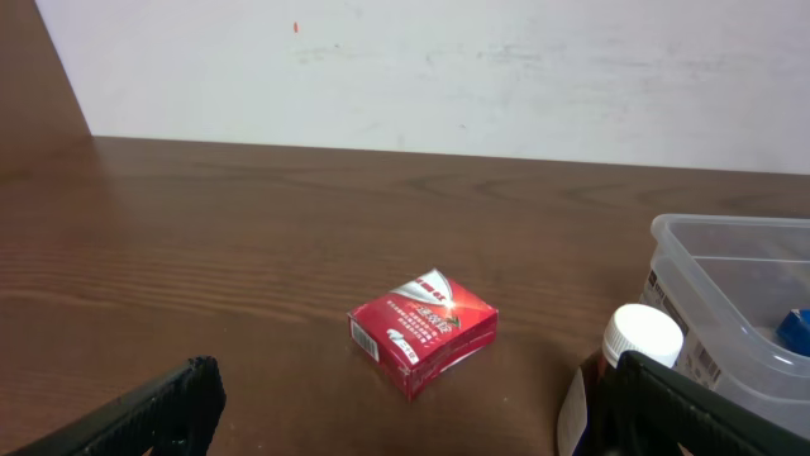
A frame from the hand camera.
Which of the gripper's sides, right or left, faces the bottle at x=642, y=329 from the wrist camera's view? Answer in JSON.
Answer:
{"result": "right"}
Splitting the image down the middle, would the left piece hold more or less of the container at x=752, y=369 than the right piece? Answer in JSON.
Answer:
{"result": "less"}
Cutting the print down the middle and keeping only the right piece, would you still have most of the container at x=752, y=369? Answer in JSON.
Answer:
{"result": "yes"}
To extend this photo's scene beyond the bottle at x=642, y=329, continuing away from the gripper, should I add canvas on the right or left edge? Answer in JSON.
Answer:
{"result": "right"}
